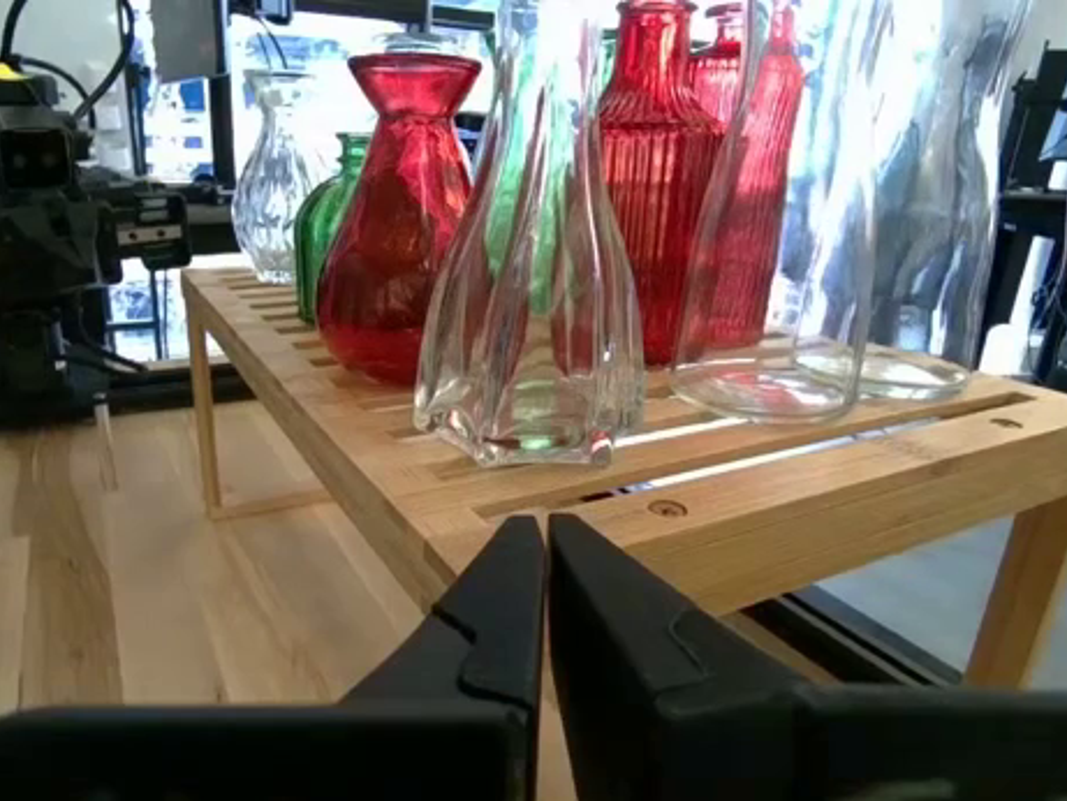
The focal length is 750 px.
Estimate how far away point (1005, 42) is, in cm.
23.1
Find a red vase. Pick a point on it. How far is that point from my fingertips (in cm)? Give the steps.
Where the fingertips would meet: pixel (545, 546), depth: about 10.9 cm
Red vase: pixel (408, 200), depth: about 24.1 cm
Ahead = object depth - fingertip depth = 24.1 - 10.9 = 13.2 cm
Right of the fingertips: about -3.1 cm
Down from the fingertips: about -8.9 cm
Straight-line distance = sqrt(ahead^2 + right^2 + down^2) = sqrt(13.2^2 + (-3.1)^2 + (-8.9)^2) = 16.2 cm
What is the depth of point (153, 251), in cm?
55.7
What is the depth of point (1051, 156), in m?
3.306
